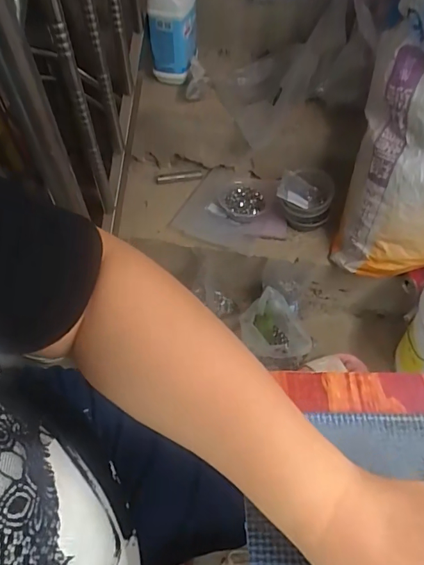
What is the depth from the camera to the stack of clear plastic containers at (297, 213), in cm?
98.9
